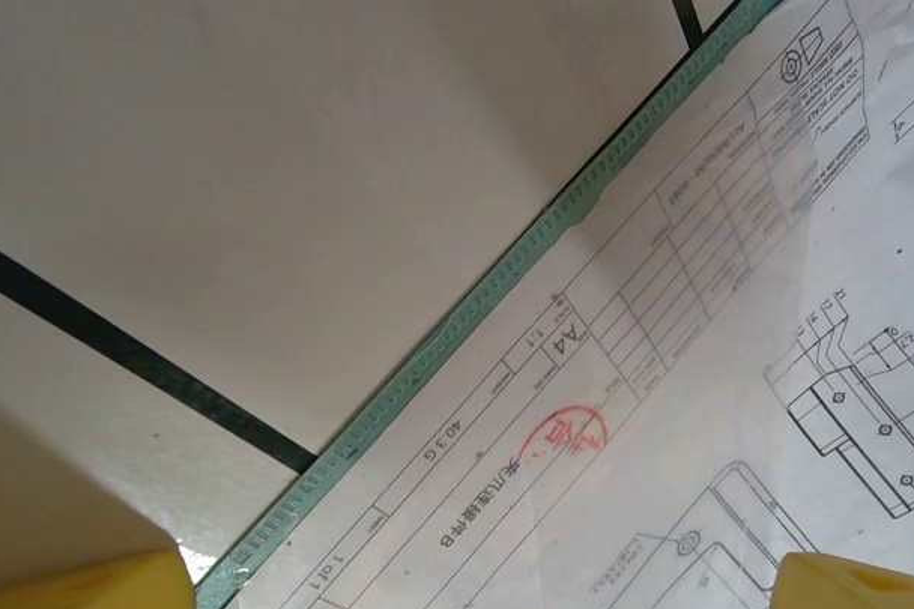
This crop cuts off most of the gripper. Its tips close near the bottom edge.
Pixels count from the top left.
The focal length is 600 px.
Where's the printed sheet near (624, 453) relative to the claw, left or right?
right
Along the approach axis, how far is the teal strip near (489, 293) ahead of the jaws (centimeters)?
3.0 centimeters
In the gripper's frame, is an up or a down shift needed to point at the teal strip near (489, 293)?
up
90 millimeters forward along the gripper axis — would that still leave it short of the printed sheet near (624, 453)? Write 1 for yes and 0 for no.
0
